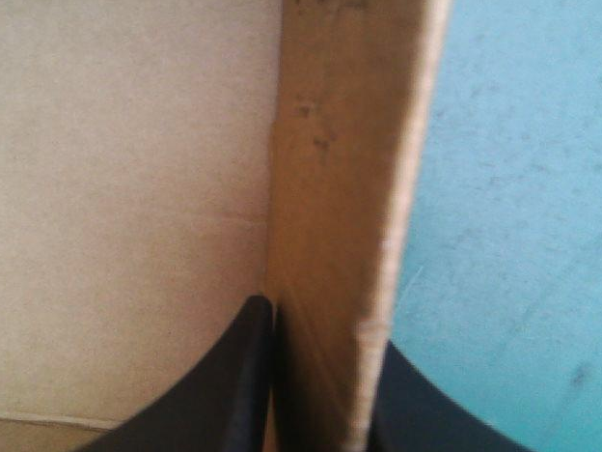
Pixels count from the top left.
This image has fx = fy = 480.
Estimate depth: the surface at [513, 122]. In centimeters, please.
15.5 centimeters from the camera.

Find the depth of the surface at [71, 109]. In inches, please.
Roughly 6.0 inches.

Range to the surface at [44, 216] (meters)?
The camera is 0.160 meters from the surface at [44, 216].

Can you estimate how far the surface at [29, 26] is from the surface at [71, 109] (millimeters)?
The distance is about 28 millimeters.

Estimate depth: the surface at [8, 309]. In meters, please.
Around 0.166 meters.

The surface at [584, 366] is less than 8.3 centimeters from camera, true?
no

